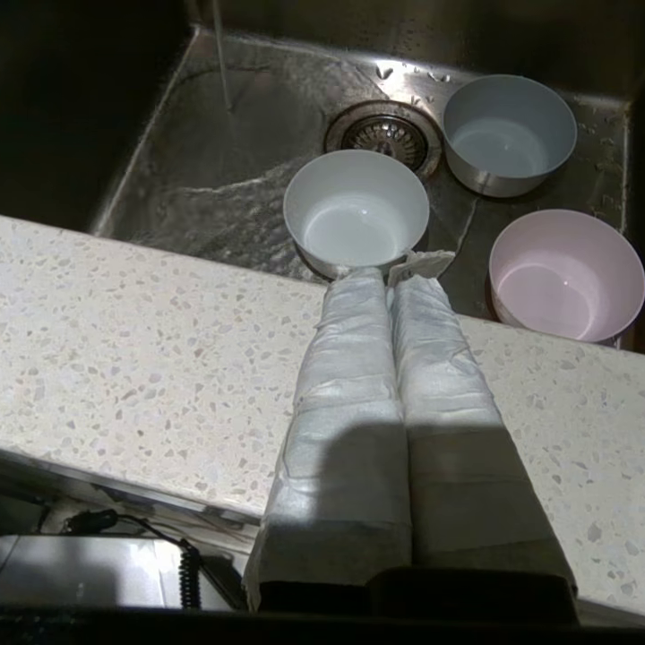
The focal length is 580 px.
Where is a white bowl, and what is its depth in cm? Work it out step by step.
Location: (356, 210)
Endpoints: (286, 225), (426, 193)
Apparent span = √((426 - 286)² + (225 - 193)²) = 144 px
Physical span ≈ 12.8 cm
Depth = focal length · physical span / apparent span = 580 · 12.8 / 144 = 51.6 cm
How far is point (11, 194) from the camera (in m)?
0.429
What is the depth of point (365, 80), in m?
0.611
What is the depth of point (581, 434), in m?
0.216
